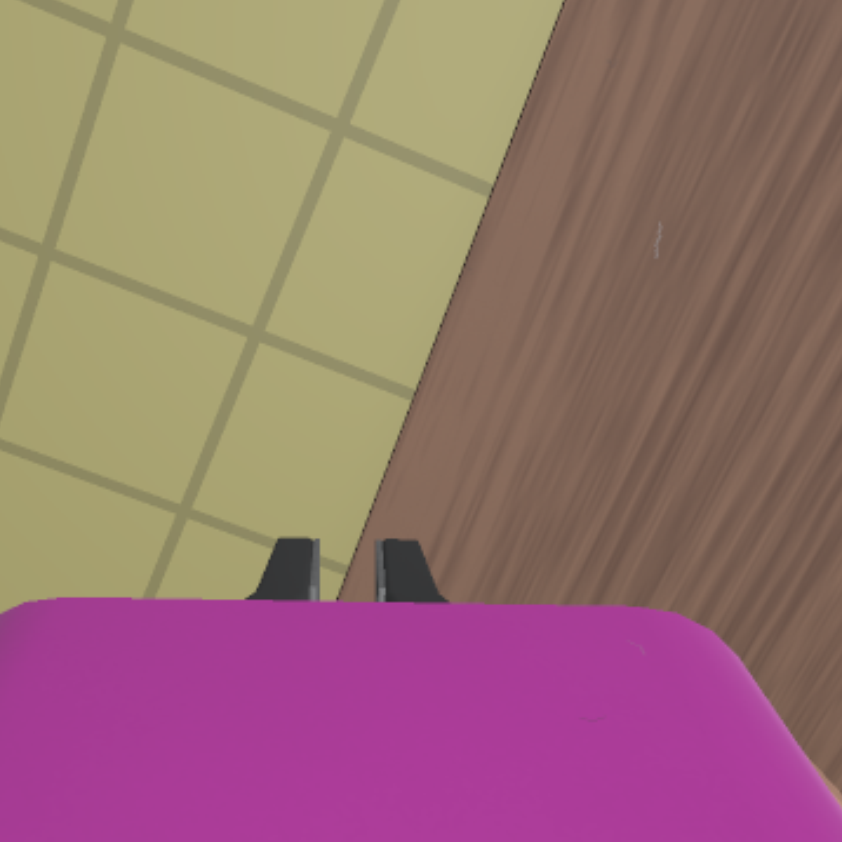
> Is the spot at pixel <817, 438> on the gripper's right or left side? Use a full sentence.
Aligning the TCP with the spot at pixel <817, 438> requires a shift to the right.
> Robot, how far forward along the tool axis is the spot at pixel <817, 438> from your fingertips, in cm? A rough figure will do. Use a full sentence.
Moving straight along its axis, the tool tip reaches the level of the spot at pixel <817, 438> after 4 centimetres.
